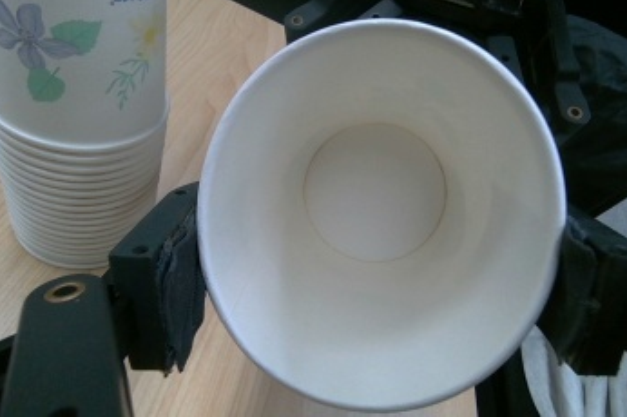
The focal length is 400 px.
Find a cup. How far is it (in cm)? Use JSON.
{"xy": [376, 227], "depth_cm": 13.8}
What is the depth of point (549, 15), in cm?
15.2
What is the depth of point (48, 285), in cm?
6.7
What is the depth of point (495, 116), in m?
0.086
